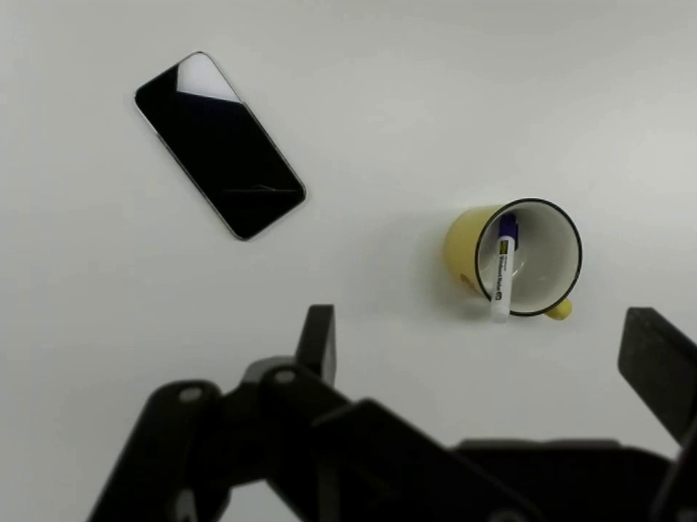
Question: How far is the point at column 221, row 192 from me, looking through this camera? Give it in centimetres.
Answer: approx. 45.9 cm

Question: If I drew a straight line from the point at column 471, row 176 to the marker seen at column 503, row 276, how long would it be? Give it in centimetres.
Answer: approx. 11.8 cm

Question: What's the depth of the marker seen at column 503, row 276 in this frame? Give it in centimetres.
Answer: approx. 42.1 cm

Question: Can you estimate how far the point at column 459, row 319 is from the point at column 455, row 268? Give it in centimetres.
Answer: approx. 6.2 cm

